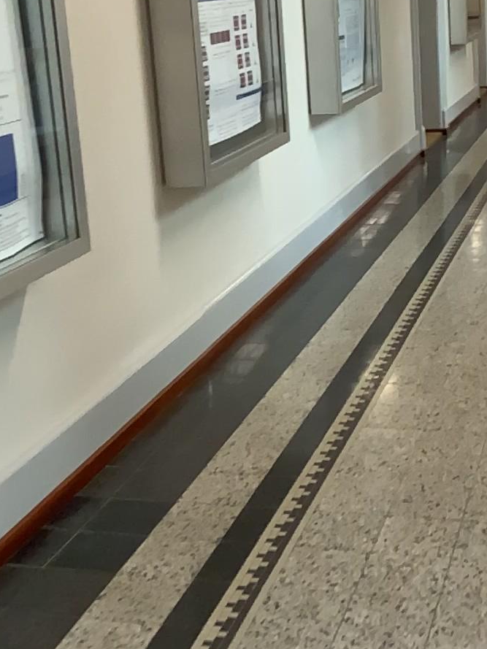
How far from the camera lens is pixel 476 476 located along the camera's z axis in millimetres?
3335

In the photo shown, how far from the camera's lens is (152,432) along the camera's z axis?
3.86 meters

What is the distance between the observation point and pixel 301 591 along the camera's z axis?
2806 mm

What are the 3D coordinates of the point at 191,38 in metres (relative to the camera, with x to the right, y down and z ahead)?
(-0.18, -0.99, 4.00)

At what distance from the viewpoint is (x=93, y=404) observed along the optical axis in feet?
11.9

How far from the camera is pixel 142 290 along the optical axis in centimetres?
389

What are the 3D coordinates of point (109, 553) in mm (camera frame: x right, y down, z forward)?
(-341, 583, 3083)

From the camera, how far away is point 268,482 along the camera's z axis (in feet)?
11.2

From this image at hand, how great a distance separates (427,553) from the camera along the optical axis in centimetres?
293

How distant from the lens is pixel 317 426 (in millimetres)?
3762

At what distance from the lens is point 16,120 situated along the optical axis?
2.95 m
